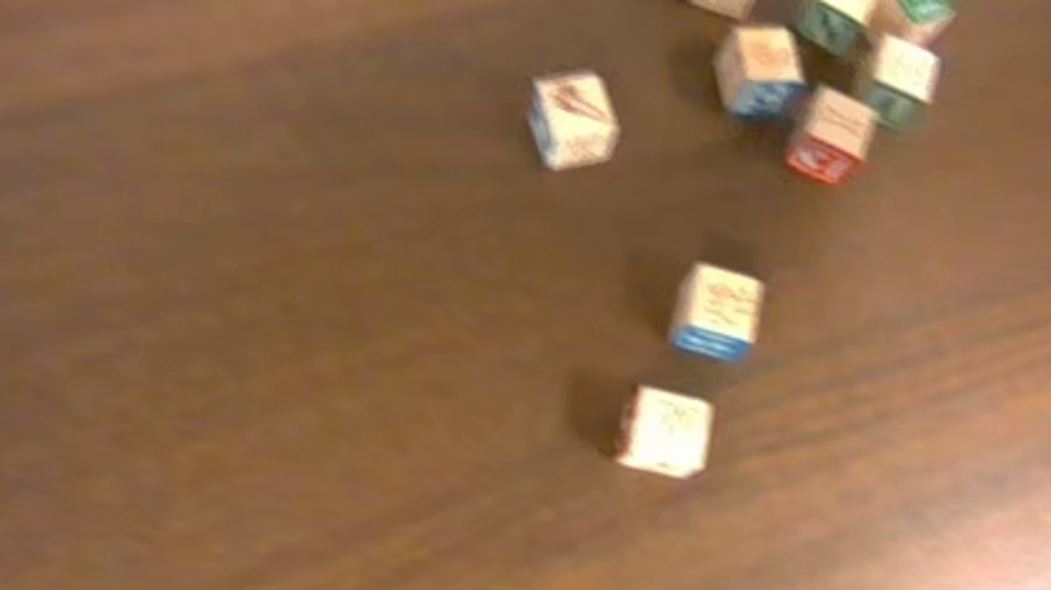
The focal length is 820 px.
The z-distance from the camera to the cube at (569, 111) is 37.7 centimetres.
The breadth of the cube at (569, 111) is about 3.8 centimetres.
